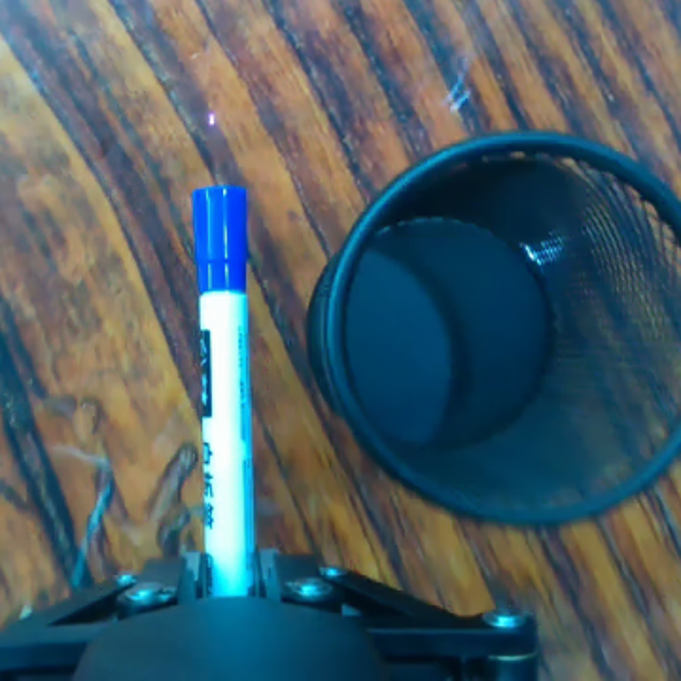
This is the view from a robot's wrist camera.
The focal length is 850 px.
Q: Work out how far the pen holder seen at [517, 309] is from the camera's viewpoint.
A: 11.2 inches
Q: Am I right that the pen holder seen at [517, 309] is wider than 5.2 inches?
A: No
